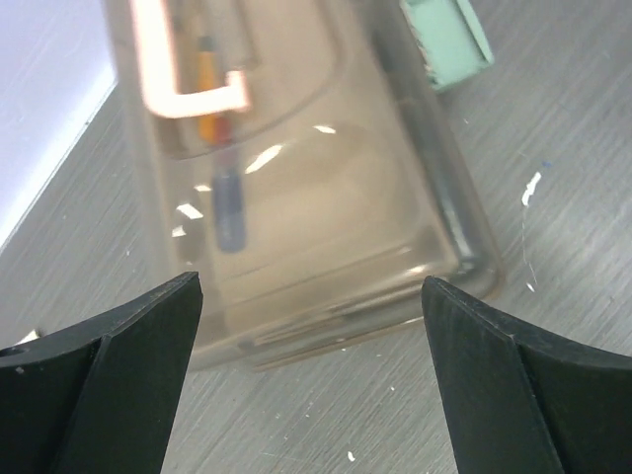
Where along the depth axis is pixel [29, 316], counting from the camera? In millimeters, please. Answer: 569 mm
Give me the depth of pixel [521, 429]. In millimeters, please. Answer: 78 mm
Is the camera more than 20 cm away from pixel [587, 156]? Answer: yes
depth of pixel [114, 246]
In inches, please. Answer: 20.9 in
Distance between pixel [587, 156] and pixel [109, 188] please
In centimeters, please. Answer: 57.9 cm
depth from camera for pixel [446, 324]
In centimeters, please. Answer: 12.1 cm
